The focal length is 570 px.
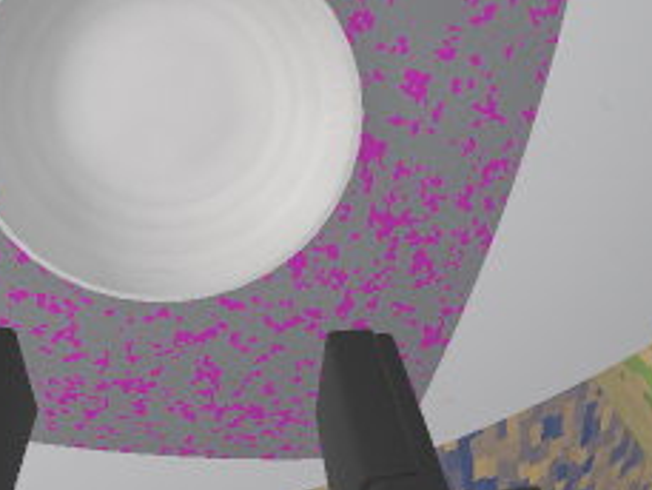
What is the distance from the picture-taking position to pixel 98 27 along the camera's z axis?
0.184 meters

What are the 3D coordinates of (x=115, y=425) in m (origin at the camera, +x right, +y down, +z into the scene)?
(-0.118, 0.107, 0.301)

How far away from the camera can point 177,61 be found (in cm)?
19.8

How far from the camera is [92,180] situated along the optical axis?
214 mm

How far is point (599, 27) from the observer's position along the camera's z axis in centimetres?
23.4

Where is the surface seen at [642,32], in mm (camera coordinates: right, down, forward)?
(162, -98, 241)

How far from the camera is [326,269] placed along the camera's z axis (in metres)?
0.269

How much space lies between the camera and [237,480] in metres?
0.351

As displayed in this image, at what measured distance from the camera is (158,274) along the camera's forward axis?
0.221 meters

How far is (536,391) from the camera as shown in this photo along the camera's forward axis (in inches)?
14.47
